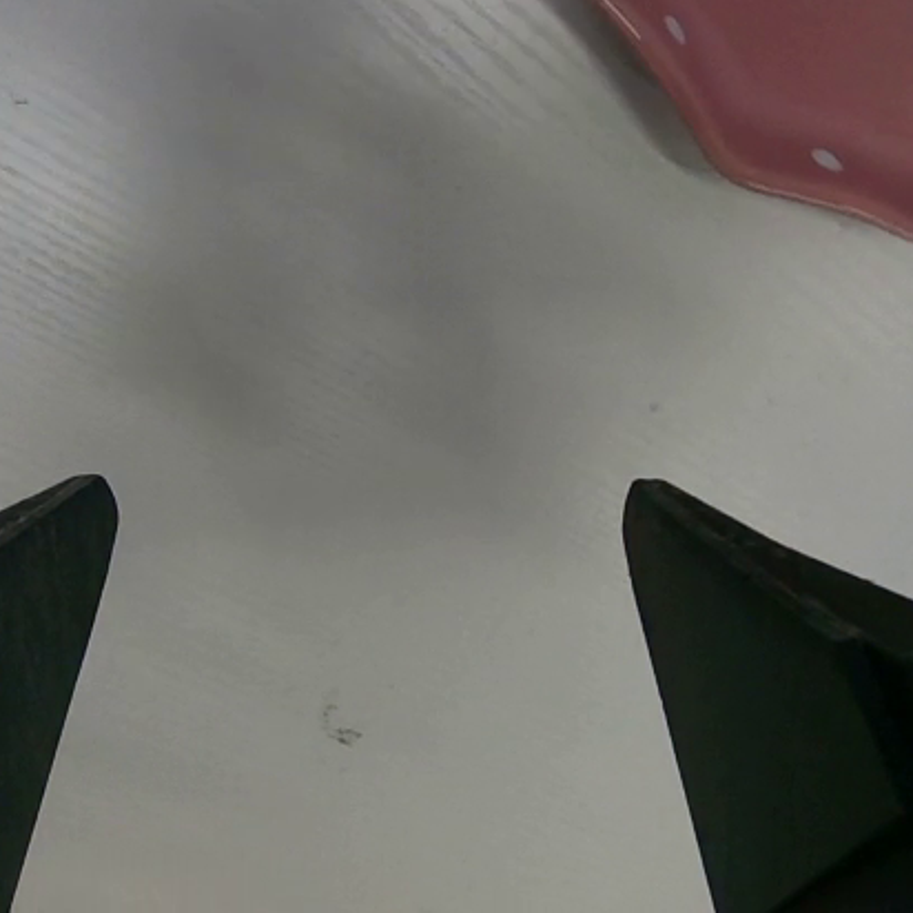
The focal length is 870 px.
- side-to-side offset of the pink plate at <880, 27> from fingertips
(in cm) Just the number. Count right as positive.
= 10.3
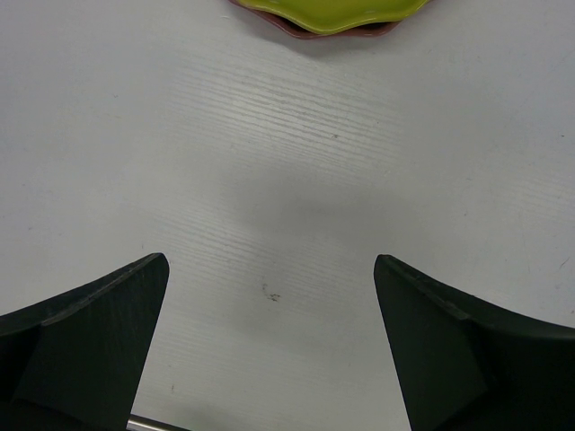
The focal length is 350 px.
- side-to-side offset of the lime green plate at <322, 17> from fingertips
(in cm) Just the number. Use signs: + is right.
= 2.7
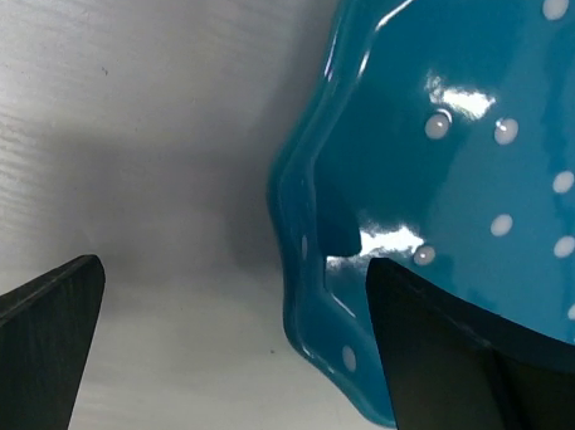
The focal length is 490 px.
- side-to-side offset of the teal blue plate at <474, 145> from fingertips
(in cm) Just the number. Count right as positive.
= 7.1
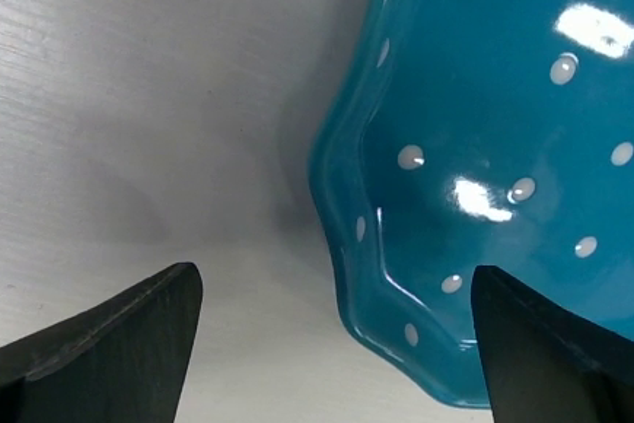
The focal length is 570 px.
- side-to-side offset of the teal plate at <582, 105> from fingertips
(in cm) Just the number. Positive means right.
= 6.7
